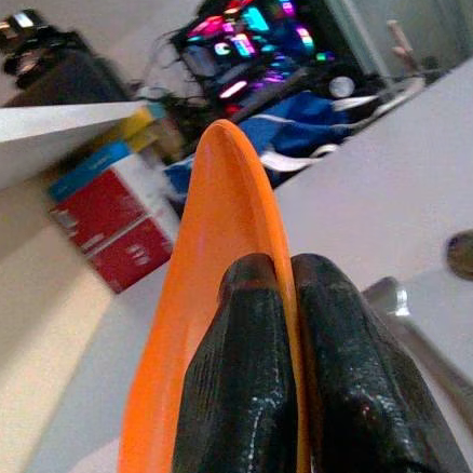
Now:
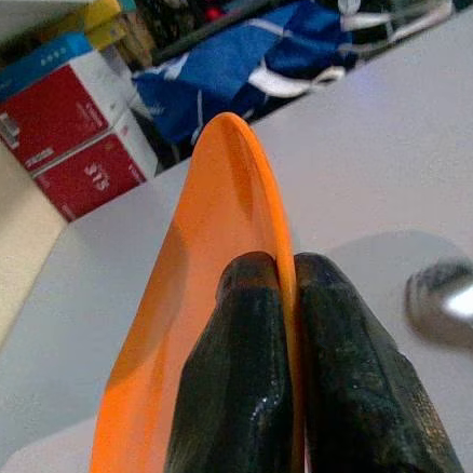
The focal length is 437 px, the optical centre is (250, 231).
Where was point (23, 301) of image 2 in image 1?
[81, 360]
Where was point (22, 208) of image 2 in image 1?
[79, 284]
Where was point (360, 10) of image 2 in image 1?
[353, 93]
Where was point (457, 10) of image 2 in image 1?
[427, 84]
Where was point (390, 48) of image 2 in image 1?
[375, 120]
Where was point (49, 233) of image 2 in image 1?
[100, 304]
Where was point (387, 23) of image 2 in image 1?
[372, 102]
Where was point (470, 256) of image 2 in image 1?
[400, 274]
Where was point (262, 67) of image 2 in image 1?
[270, 150]
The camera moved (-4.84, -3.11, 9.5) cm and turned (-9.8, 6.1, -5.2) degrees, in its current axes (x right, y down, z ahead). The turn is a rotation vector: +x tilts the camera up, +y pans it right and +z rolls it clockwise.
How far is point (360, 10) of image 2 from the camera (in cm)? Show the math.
In image 1: (353, 93)
Lens distortion: small
Corrected for the turn = (353, 93) rotated by (9.8, -6.1, 5.2) degrees = (326, 18)
Disparity in x = 326 - 360 = -34 px
Pixels from centre = 326 - 250 = 76 px
Depth = (focal length × move right - pixels from centre × move ahead) / disparity = (437 × (-4.84) - 76 × 9.5) / (-34) = (-2115.08 - 722) / (-34) = -2837.08 / (-34) = 83.4 cm
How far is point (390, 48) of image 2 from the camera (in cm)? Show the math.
In image 1: (375, 120)
Lens distortion: small
Corrected for the turn = (375, 120) rotated by (9.8, -6.1, 5.2) degrees = (345, 51)
Disparity in x = 345 - 390 = -45 px
Pixels from centre = 345 - 250 = 95 px
Depth = (focal length × move right - pixels from centre × move ahead) / disparity = (437 × (-4.84) - 95 × 9.5) / (-45) = (-2115.08 - 902.5) / (-45) = -3017.58 / (-45) = 67.1 cm
